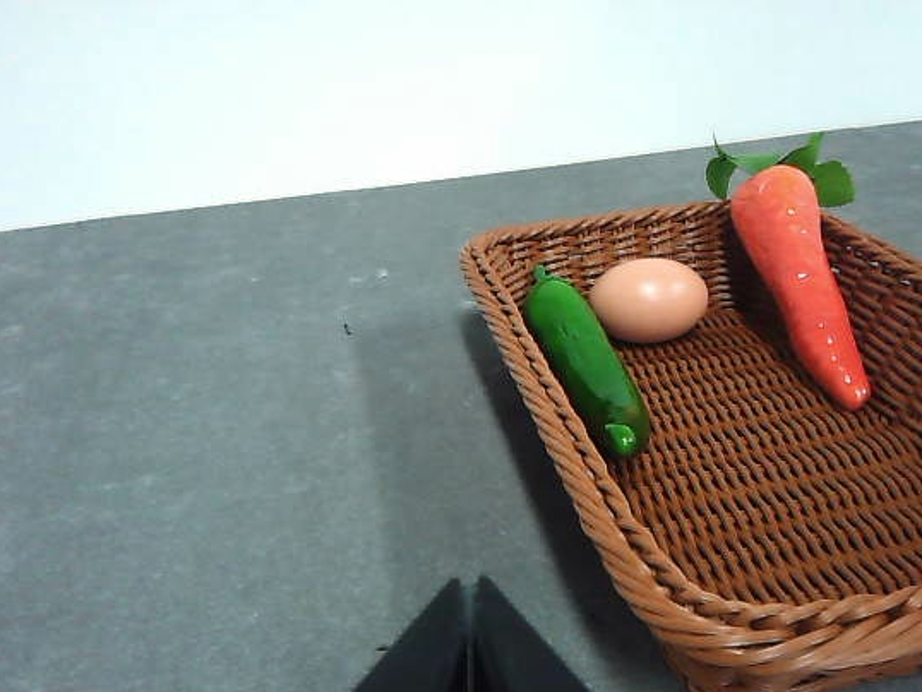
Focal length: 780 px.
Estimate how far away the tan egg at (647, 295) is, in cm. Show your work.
Physical span ≈ 4.2 cm
Edges: (647, 259), (647, 341)
Apparent span = 341 − 259 = 82 px
Depth = focal length × physical span ÷ apparent span = 780 × 4.2 ÷ 82 = 40.0 cm
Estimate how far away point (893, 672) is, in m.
0.233
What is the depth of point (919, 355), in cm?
33.4
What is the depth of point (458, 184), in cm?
71.8
